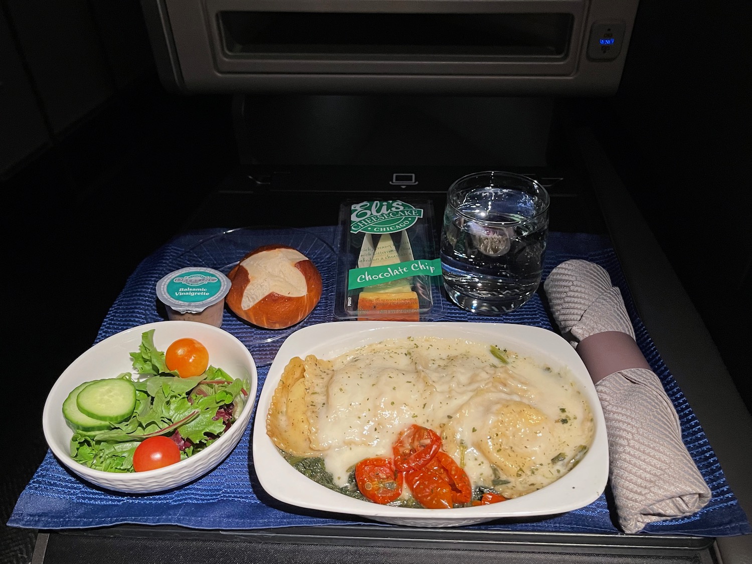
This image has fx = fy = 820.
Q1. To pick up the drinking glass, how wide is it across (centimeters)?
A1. ~7.5 cm

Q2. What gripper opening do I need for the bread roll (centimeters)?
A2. ~6.8 cm

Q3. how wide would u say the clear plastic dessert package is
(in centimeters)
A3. ~9.1 cm

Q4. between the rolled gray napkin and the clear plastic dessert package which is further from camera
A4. The clear plastic dessert package

